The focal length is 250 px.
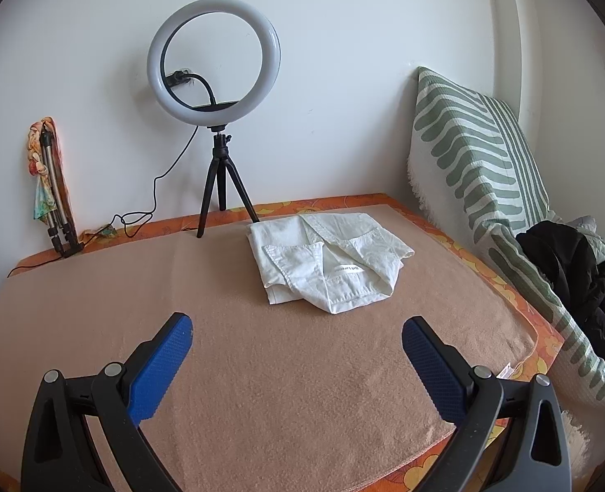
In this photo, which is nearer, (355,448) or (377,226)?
(355,448)

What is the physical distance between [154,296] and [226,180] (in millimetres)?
287

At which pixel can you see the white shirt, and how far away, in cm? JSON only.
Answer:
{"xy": [327, 260], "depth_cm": 38.0}

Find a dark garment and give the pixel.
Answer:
(575, 273)

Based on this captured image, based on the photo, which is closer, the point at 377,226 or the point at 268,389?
the point at 268,389

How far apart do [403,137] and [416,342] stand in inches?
27.68

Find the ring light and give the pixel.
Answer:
(214, 54)

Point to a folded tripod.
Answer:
(53, 194)

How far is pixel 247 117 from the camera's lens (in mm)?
499

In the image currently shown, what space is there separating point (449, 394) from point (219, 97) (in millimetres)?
566

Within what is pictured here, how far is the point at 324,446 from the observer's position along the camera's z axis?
0.595 feet

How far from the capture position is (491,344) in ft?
0.88

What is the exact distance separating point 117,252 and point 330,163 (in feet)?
1.77

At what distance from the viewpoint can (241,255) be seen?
43.2 centimetres

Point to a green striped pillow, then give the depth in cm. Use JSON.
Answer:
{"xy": [476, 157], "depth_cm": 49.0}

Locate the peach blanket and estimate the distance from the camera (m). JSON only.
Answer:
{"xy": [274, 376], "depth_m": 0.247}

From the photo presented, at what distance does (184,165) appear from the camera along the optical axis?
504mm

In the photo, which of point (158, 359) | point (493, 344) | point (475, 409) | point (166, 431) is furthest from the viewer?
point (493, 344)

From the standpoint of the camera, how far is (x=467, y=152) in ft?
1.63

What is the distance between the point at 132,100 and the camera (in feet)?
1.25

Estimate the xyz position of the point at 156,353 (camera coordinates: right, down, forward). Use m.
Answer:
(-0.052, 0.038, 0.075)

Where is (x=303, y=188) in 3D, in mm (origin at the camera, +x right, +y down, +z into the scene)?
(3, -146, 640)

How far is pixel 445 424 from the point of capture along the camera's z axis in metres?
0.19
